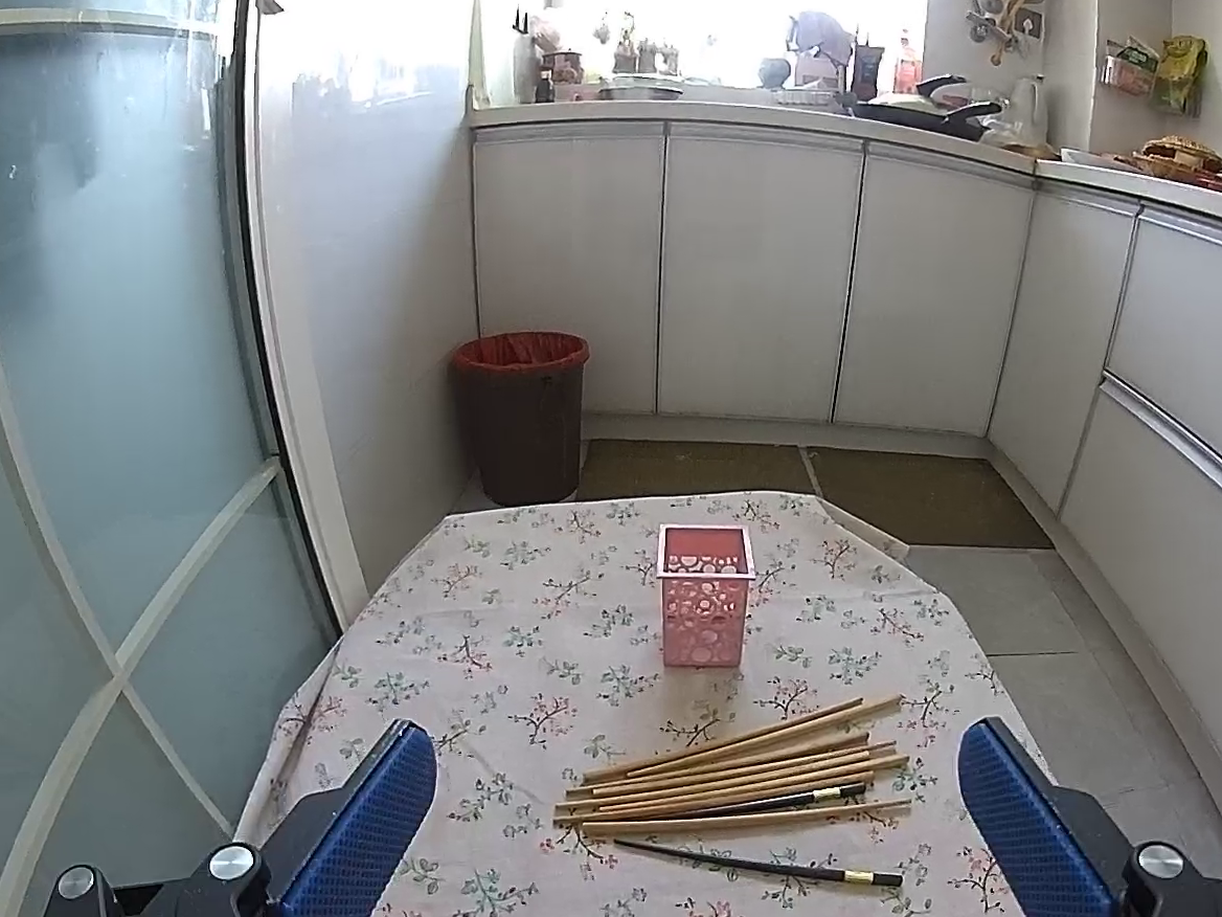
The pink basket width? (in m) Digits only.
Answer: 0.068
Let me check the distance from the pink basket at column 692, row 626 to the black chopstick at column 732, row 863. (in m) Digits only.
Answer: 0.199
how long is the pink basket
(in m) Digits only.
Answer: 0.120
